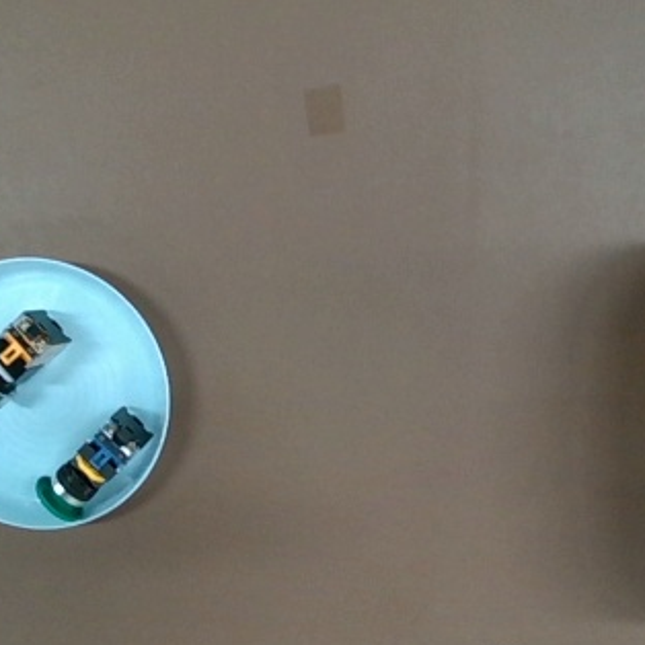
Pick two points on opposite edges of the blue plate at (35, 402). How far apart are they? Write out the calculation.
Real size ~ 18.4 cm
Endpoints: (35, 259), (35, 528)
Size in pixels = 528 - 259 = 269 px
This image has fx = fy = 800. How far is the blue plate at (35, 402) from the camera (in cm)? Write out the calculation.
Distance = focal length * real size / size in pixels = 800 * 18.4 / 269 = 54.7 cm
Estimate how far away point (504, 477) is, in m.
0.535
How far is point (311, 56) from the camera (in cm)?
51.0
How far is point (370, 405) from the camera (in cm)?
53.6
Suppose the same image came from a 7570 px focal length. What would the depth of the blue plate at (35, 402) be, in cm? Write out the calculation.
Distance = focal length * real size / size in pixels = 7570 * 18.4 / 269 = 517.8 cm
